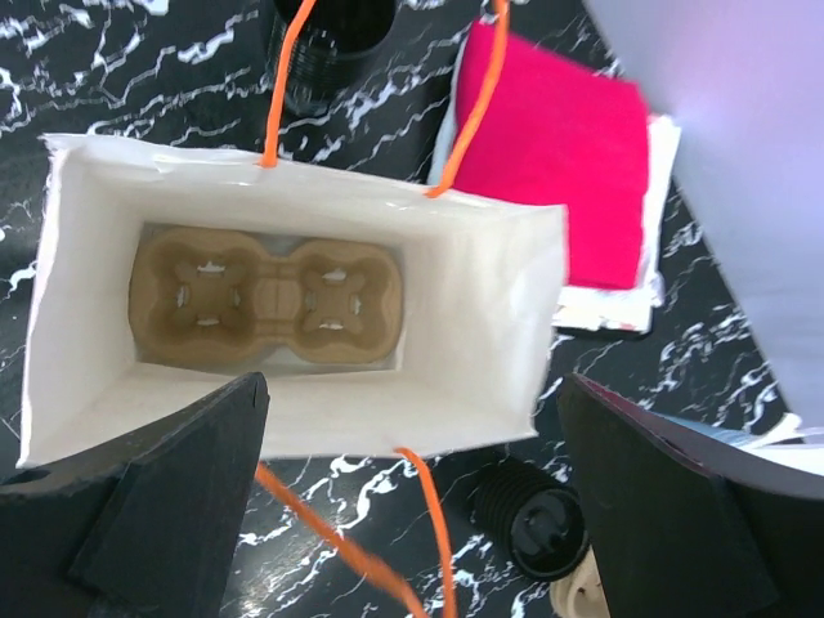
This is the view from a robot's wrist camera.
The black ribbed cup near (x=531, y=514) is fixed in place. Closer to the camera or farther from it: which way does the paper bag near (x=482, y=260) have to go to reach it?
farther
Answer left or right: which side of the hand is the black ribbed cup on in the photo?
right
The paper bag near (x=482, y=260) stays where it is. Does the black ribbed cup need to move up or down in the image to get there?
up
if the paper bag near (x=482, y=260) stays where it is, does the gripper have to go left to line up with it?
no
